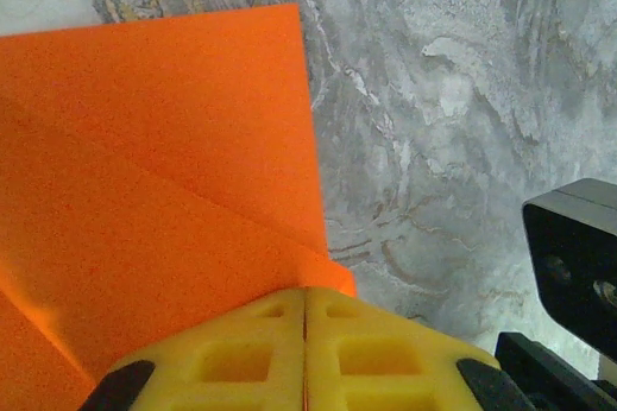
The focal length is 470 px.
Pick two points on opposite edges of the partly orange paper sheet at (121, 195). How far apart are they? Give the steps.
Physical span ≈ 4.8 cm
Edge pixels: (87, 28), (152, 340)
Span in pixels = √((152 − 87)² + (340 − 28)²) = 319 px
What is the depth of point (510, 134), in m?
0.20
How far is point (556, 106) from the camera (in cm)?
24.7
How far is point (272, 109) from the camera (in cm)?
8.8
